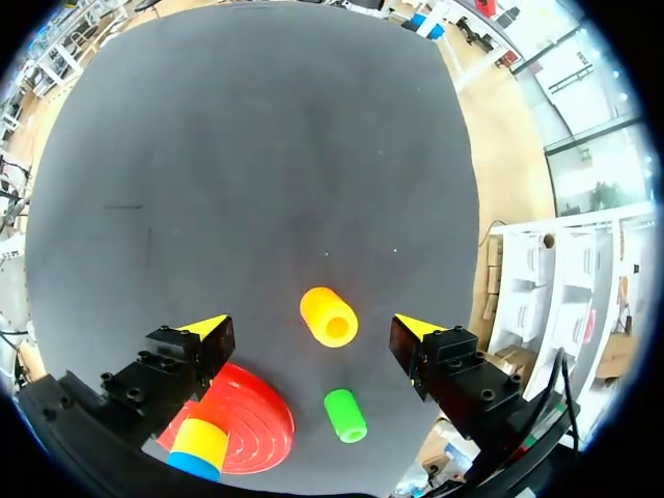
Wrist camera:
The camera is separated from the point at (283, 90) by 16.9 cm.
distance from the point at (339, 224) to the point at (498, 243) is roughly 140.0 cm
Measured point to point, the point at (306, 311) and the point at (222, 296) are 6.8 cm apart.
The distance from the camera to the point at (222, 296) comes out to 15.7 cm.
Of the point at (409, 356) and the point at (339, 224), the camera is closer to the point at (409, 356).
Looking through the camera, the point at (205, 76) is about 15.7 cm away.
